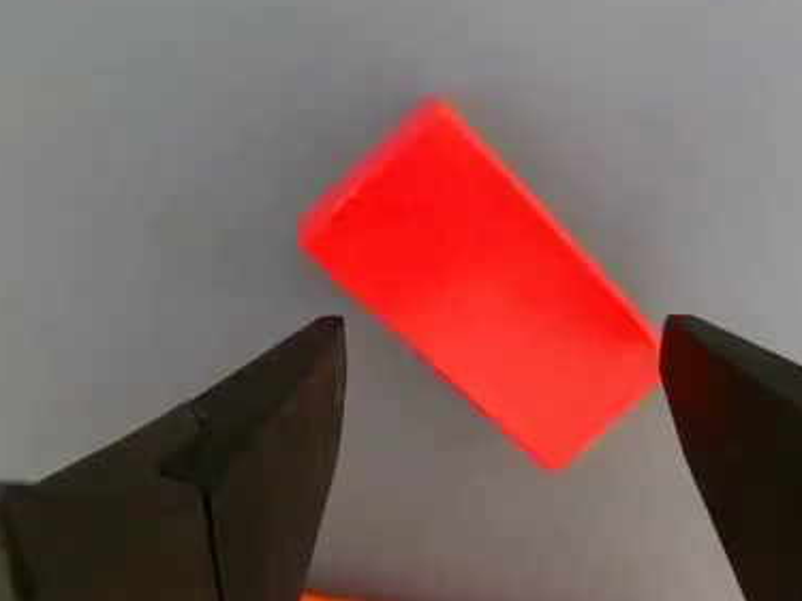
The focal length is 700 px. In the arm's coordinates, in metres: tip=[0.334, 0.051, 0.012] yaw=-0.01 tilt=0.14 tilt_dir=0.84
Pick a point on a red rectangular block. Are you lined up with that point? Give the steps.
Red rectangular block: pixel (475, 289)
Where the gripper would land: (499, 336)
Offset right in the image ~ -0.003 m
Offset up in the image ~ 0.009 m
Image right, in the arm's axes = (cos(yaw), sin(yaw)) = (cos(-0.01), sin(-0.01)) = (1.000, -0.010)
Image up, in the arm's axes = (-sin(yaw), cos(yaw)) = (0.010, 1.000)
Move = offset right * image right + offset up * image up = -0.003 * (1.000, -0.010) + 0.009 * (0.010, 1.000) = (-0.003, 0.009) m
New position = tip + move = (0.334, 0.051) + (-0.003, 0.009) = (0.331, 0.060) m
Length of the move = sqrt((-0.003)**2 + 0.009**2) = 0.009 m
Lined up (within 0.02 m)? 0.009 < 0.02, so yes
